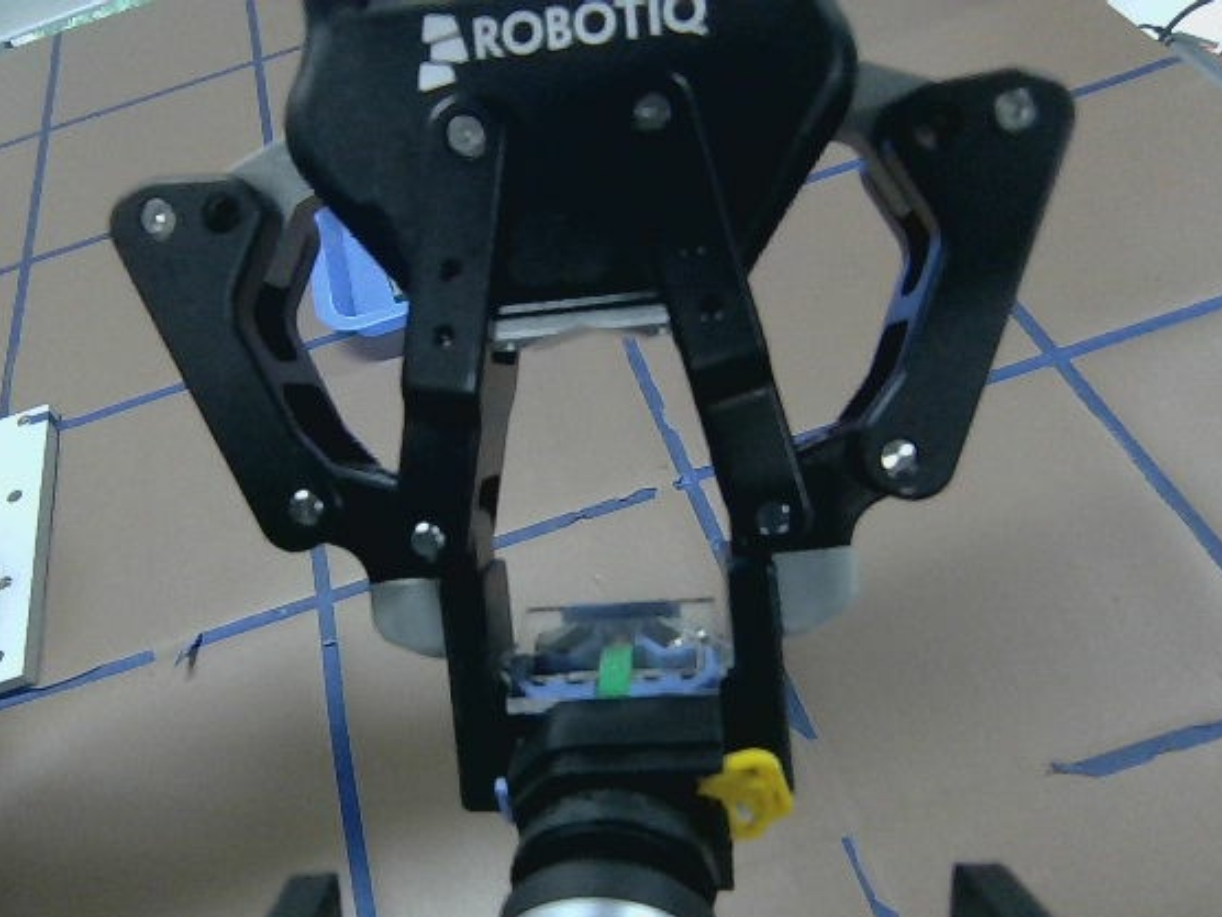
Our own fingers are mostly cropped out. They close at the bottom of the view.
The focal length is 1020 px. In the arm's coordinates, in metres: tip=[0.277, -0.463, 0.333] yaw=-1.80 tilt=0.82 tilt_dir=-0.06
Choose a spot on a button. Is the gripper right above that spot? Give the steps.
Button: pixel (616, 880)
Where the gripper would land: (640, 896)
Gap right in the picture ~ -0.001 m
Gap up in the picture ~ -0.006 m
Picture right, in the arm's axes = (cos(yaw), sin(yaw)) = (cos(-1.80), sin(-1.80)) = (-0.227, -0.974)
Picture up, in the arm's axes = (-sin(yaw), cos(yaw)) = (0.974, -0.227)
Move = gap right * picture right + gap up * picture up = -0.001 * (-0.227, -0.974) + (-0.006) * (0.974, -0.227) = (-0.006, 0.002) m
Goal = tip + move = (0.277, -0.463) + (-0.006, 0.002) = (0.271, -0.461) m
Length of the move = sqrt((-0.006)**2 + 0.002**2) = 0.006 m
Lined up (within 0.02 m)? 0.006 < 0.02, so yes
